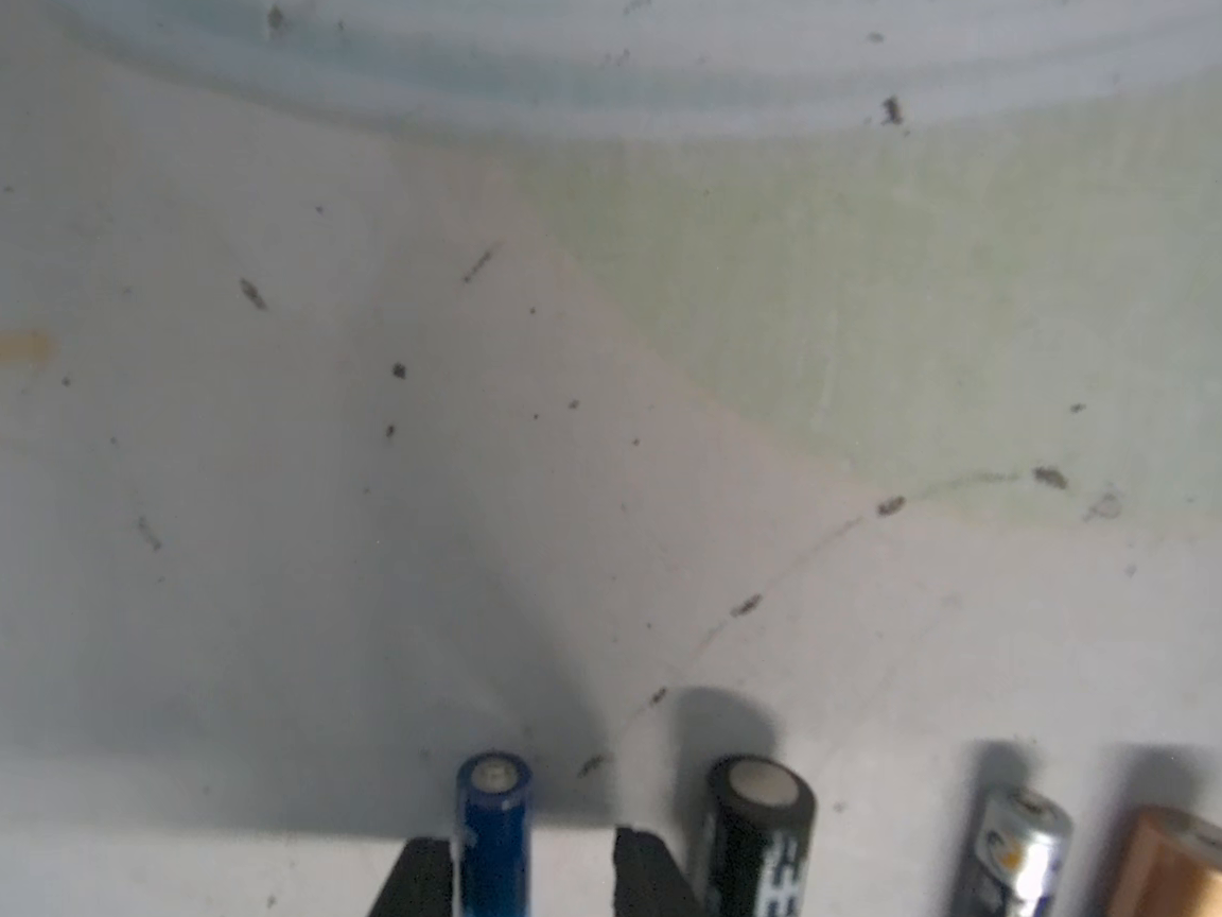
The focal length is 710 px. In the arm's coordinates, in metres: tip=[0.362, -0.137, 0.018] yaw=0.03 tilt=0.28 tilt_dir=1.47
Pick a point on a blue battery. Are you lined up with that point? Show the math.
Blue battery: pixel (493, 782)
Going straight down, the gripper lands at: (533, 840)
Error right in the image ≈ -0.005 m
Error up in the image ≈ 0.006 m
Image right, in the arm's axes = (cos(yaw), sin(yaw)) = (cos(0.03), sin(0.03)) = (1.000, 0.030)
Image up, in the arm's axes = (-sin(yaw), cos(yaw)) = (-0.030, 1.000)
Move = error right · image right + error up · image up = -0.005 · (1.000, 0.030) + 0.006 · (-0.030, 1.000) = (-0.005, 0.006) m
Target = tip + move = (0.362, -0.137) + (-0.005, 0.006) = (0.357, -0.131) m
Distance to move = √((-0.005)² + 0.006²) = 0.008 m
Lined up (within 0.02 m)? 0.008 < 0.02, so yes
